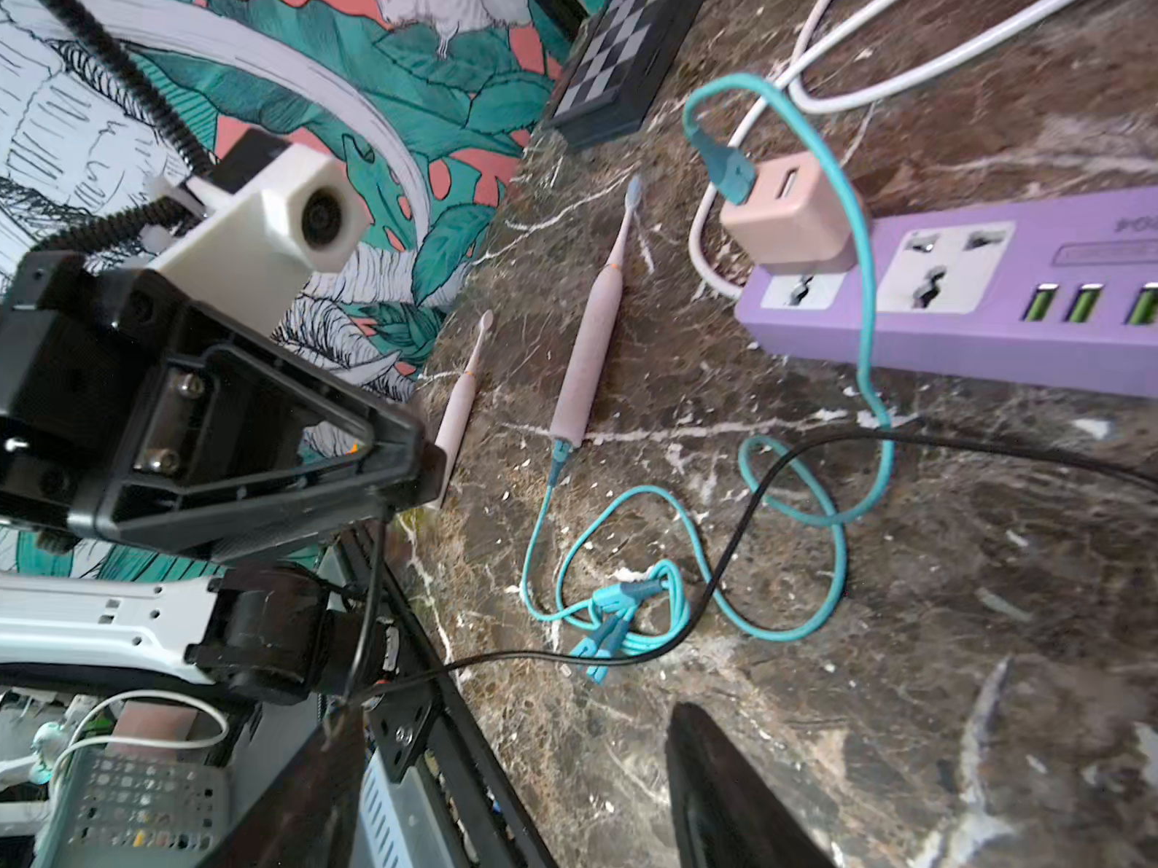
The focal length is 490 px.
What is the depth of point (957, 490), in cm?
17.7
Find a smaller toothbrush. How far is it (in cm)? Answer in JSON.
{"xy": [465, 391], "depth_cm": 48.8}
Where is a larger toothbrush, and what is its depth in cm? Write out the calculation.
Position in the image: (606, 294)
Edges: (558, 462), (640, 179)
Apparent size = √((640 - 558)² + (462 - 179)²) = 295 px
Real size ≈ 21.7 cm
Distance from the camera = focal length × real size / apparent size = 490 × 21.7 / 295 = 36.0 cm
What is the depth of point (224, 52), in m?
0.518
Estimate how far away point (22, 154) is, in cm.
46.7
